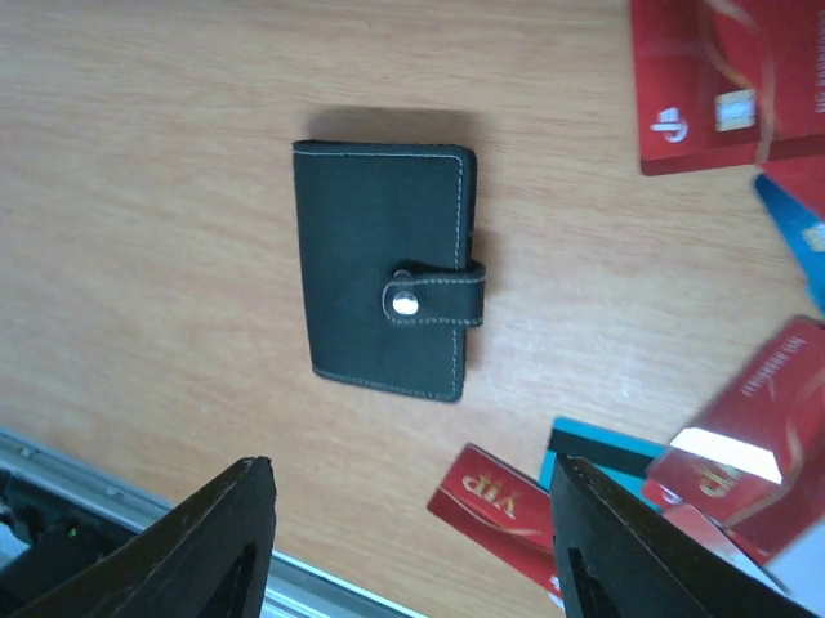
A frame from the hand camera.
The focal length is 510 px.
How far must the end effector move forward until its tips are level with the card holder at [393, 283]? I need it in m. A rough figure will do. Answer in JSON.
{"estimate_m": 0.11}
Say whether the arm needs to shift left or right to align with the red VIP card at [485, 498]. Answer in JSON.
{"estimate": "right"}
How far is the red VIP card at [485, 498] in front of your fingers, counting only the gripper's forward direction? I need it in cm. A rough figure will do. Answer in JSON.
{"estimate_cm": 11}
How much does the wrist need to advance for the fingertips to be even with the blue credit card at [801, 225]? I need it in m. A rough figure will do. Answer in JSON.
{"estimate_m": 0.08}
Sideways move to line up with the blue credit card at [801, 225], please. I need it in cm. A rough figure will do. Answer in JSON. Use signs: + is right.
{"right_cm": 12}
